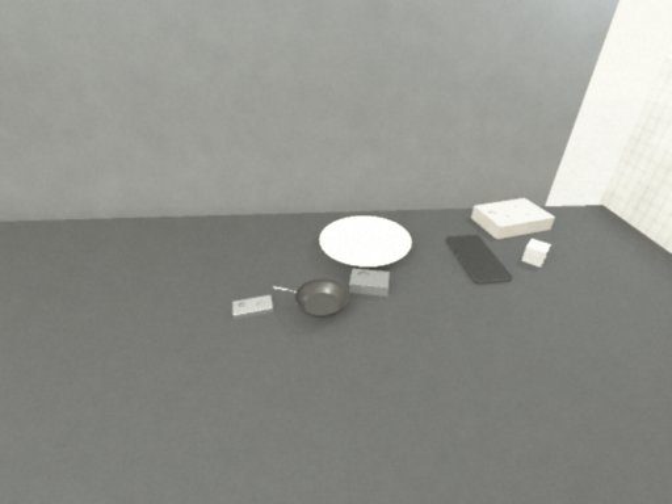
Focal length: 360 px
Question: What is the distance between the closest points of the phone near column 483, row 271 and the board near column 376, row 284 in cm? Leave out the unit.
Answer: 15

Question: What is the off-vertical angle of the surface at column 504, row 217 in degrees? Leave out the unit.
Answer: 90

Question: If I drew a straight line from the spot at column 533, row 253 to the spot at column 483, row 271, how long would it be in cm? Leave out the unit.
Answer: 11

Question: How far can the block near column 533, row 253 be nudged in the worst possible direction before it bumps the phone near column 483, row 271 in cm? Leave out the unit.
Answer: 5

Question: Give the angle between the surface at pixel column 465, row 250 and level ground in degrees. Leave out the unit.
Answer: 1

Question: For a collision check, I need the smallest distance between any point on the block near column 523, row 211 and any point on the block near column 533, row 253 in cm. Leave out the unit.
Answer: 6

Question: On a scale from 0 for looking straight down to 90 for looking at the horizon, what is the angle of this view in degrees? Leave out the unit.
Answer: 55

